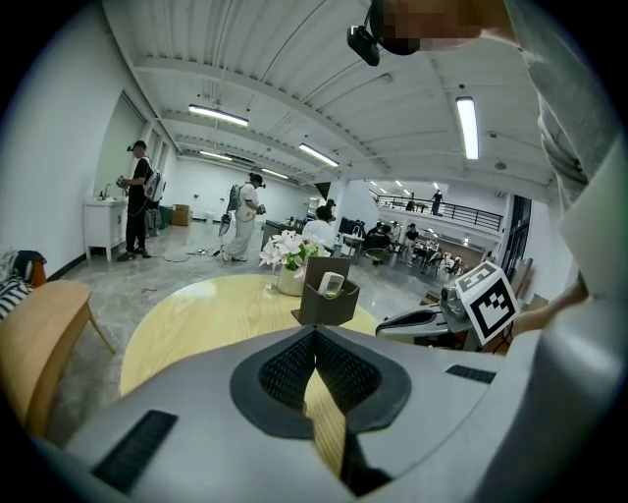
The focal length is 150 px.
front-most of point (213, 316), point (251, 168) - Point (213, 316).
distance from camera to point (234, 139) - 3.4 metres.
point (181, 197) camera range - 4.4 metres.
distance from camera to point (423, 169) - 2.7 metres.
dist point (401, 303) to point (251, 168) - 6.4 metres.
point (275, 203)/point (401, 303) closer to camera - Point (401, 303).
